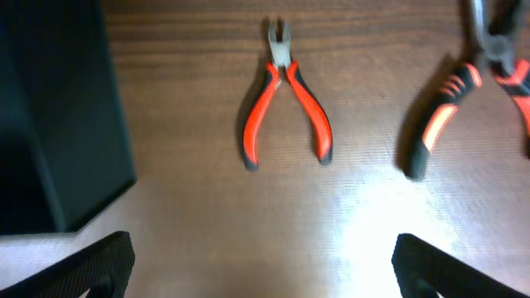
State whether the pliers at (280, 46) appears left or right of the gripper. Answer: Right, I think.
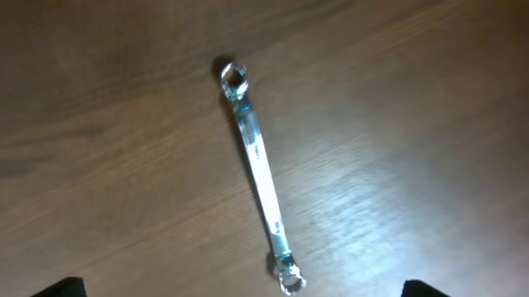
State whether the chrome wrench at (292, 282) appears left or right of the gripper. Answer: Right, I think.
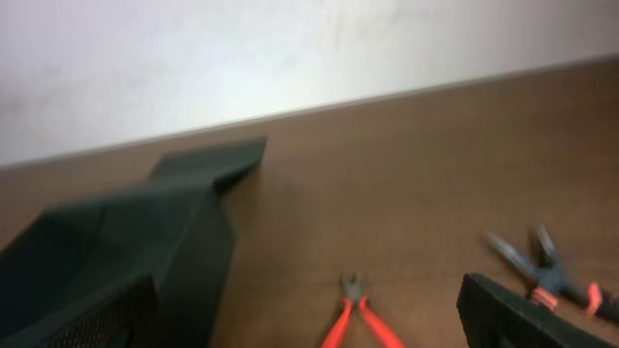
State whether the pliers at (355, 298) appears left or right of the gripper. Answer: Right, I think.
